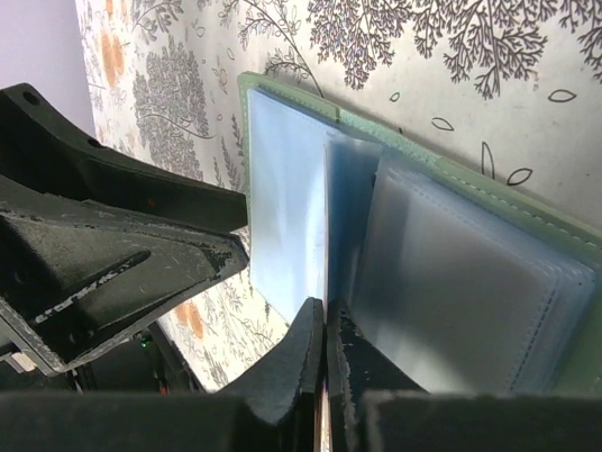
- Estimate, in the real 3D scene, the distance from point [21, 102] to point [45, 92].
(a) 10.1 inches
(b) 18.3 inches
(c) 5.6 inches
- b
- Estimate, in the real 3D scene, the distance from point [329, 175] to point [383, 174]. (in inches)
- 0.8 inches
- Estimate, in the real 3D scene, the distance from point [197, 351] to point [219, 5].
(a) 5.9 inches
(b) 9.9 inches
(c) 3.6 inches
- b
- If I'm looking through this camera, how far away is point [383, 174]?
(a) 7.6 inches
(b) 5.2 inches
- b
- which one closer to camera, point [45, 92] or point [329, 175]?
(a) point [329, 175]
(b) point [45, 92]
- a
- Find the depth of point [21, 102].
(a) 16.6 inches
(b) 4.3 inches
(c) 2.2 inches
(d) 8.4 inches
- d
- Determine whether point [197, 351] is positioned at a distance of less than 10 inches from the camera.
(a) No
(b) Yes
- a
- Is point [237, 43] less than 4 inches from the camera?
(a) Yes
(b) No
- b
